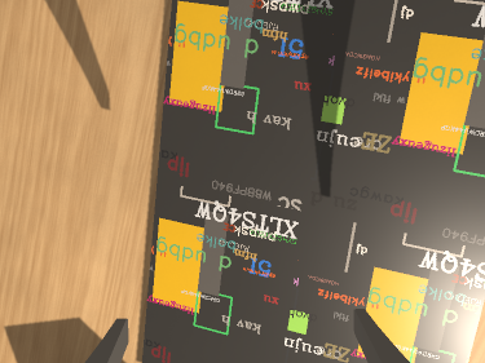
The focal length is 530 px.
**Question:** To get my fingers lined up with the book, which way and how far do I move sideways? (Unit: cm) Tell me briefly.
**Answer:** It's 3.5 centimeters right.

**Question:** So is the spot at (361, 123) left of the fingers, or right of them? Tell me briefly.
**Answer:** I'd say right.

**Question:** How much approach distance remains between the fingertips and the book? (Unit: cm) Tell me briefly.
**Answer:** About 4.0 centimeters, forward only.

